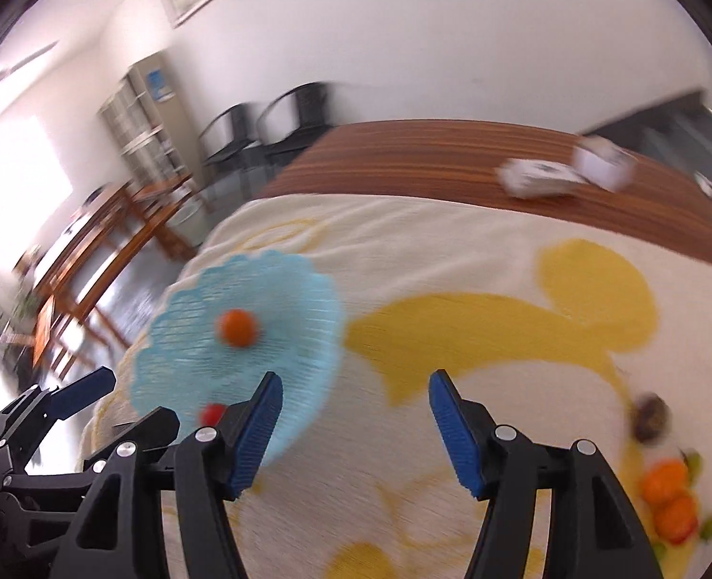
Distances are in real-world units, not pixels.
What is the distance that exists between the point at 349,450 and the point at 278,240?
0.28 m

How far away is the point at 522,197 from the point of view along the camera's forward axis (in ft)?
1.11

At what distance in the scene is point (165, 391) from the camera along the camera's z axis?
0.745 ft

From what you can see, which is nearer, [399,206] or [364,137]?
[399,206]

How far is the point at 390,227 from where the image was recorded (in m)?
0.34

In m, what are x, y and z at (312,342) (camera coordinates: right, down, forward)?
(-0.036, 0.044, 0.240)

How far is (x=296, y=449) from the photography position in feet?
0.65

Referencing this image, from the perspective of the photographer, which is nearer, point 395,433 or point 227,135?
point 395,433

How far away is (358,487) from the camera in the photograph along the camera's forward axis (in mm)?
170

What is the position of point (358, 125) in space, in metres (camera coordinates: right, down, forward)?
(0.006, -0.412, 0.658)

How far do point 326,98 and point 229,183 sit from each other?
1362mm

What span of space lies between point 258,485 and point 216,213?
2.47 m

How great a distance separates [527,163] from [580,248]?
0.17 m

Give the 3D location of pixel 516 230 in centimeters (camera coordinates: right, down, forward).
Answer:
(18.2, -6.9, 29.3)

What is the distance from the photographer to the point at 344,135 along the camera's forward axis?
62.6 cm

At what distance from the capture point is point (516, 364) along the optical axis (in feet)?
0.66

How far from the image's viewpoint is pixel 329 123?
1863 millimetres

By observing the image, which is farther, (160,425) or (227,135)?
(227,135)

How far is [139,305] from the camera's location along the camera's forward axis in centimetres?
173.8

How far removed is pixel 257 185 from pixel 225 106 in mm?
915

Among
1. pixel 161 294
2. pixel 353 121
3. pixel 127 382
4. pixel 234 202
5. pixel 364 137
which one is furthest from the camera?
pixel 234 202

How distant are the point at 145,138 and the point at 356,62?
8.641 ft

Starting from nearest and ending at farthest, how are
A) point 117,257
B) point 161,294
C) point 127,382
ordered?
point 127,382 < point 117,257 < point 161,294
